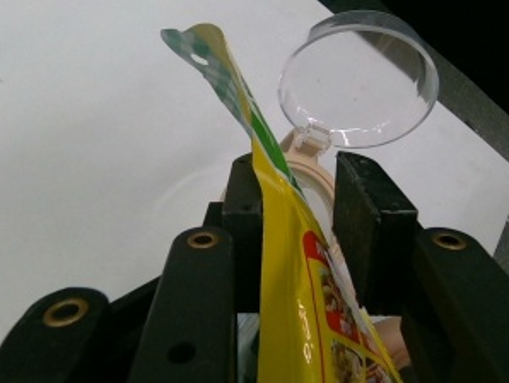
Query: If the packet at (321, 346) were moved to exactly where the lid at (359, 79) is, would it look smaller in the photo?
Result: Yes
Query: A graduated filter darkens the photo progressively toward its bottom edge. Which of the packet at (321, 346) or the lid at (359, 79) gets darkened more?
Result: The packet
